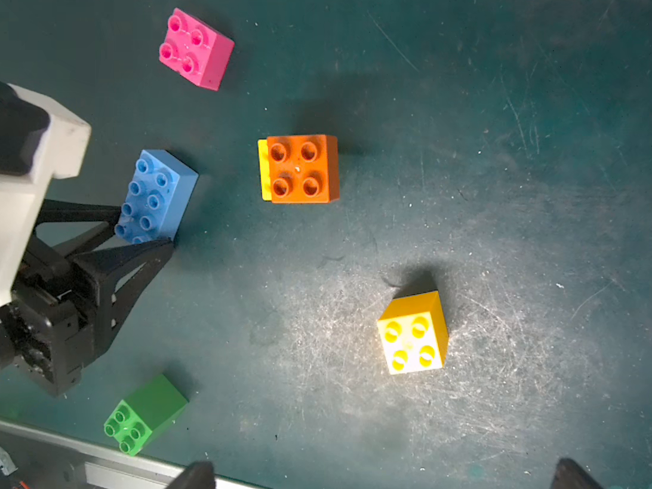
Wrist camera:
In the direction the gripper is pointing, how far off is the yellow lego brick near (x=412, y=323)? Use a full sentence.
The approach-axis offset between the TCP and the yellow lego brick near (x=412, y=323) is 0.124 metres.
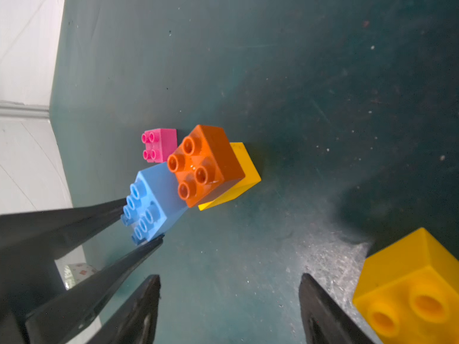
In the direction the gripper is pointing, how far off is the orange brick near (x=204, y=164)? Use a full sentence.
The approach-axis offset between the TCP and the orange brick near (x=204, y=164) is 0.032 metres.
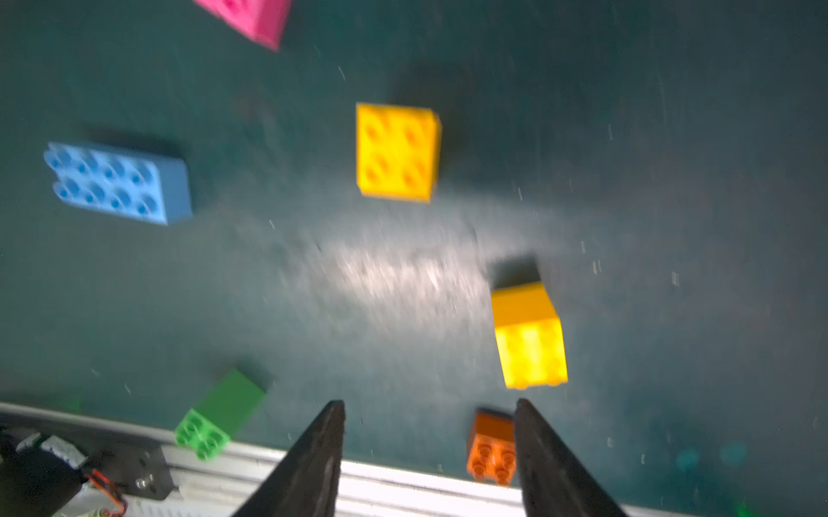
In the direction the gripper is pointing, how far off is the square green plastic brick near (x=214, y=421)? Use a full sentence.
The approach-axis offset between the TCP and the square green plastic brick near (x=214, y=421) is 0.067 metres.
